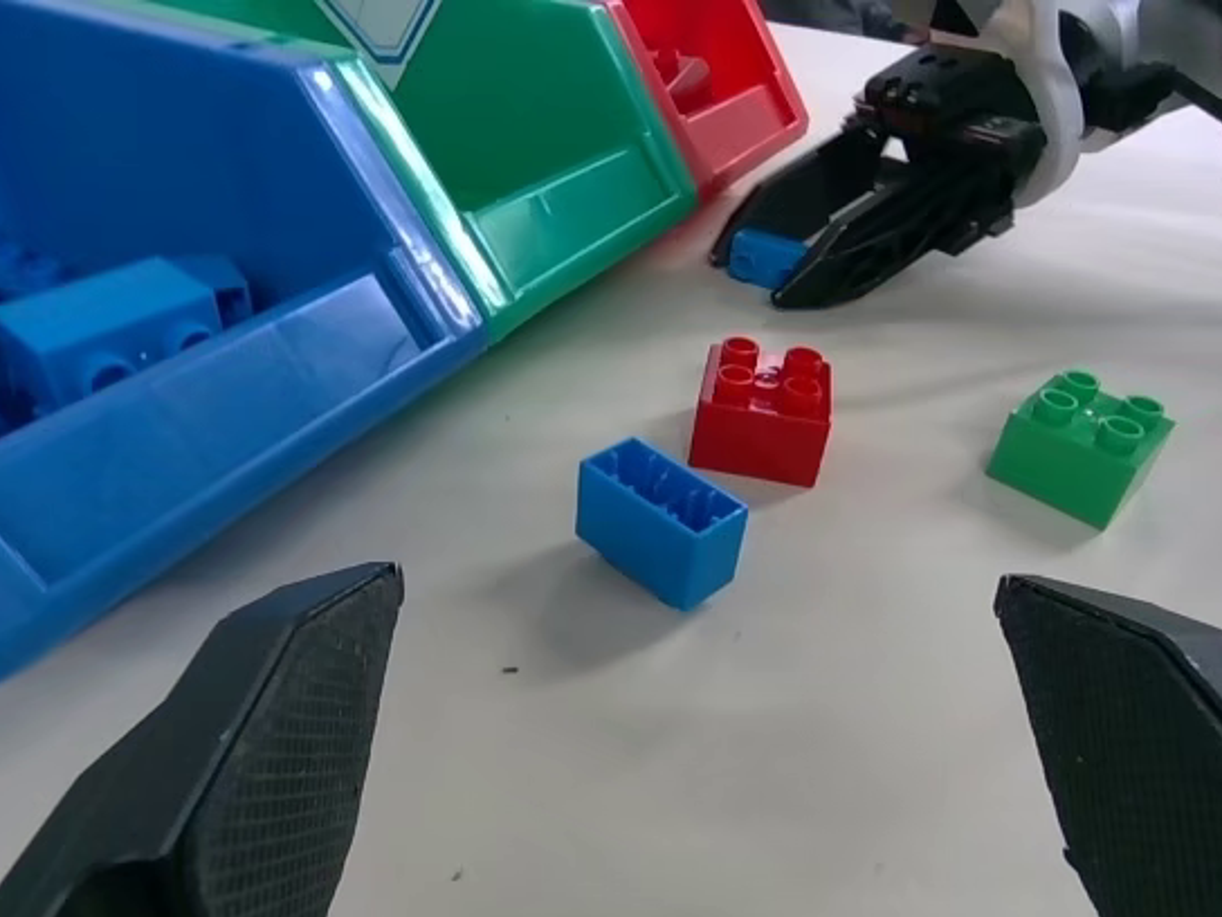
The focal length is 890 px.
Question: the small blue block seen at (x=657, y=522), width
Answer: Best guess: 2.4cm.

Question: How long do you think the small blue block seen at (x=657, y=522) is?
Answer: 3.6cm or so.

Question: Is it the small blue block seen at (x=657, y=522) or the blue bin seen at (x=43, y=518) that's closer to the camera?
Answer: It looks like the blue bin is nearer.

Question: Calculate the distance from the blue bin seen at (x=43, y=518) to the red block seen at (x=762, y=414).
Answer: I get 13.9cm.

